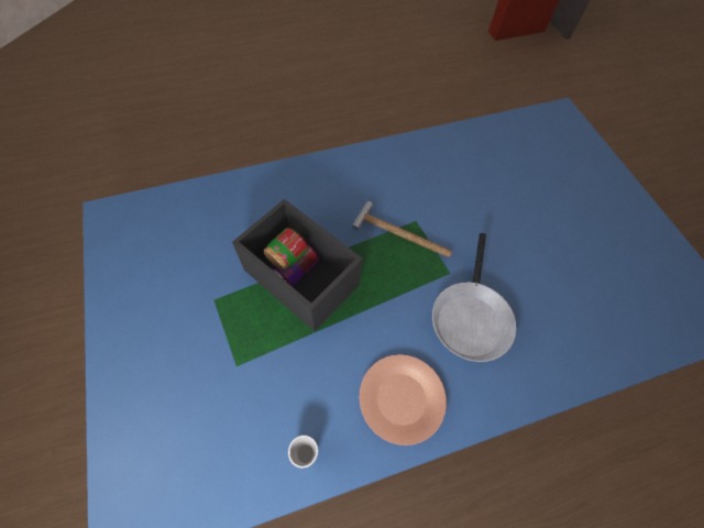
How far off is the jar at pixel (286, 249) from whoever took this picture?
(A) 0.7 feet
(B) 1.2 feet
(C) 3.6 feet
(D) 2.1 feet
C
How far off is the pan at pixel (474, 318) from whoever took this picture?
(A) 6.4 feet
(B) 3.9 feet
B
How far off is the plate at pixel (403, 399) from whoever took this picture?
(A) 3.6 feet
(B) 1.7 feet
A
